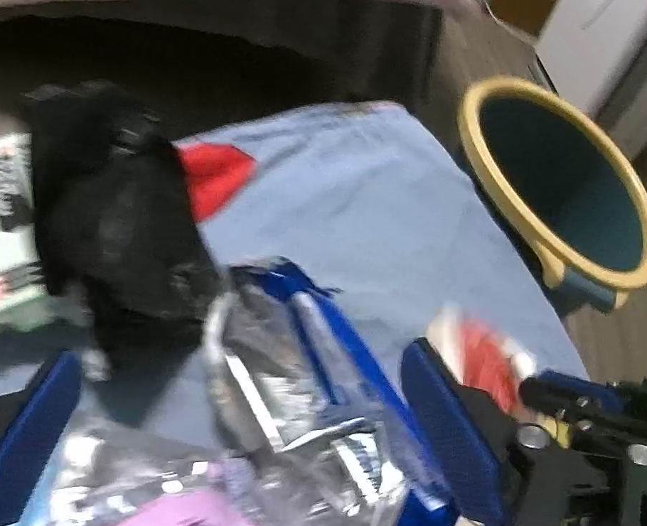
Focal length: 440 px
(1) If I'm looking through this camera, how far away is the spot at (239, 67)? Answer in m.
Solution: 0.721 m
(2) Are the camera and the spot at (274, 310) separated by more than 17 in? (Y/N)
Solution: N
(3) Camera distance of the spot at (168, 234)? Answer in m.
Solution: 0.208 m
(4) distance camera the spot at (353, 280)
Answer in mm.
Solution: 275 mm
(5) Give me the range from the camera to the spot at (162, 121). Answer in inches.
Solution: 24.1 in
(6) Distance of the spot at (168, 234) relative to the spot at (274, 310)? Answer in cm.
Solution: 7.2 cm
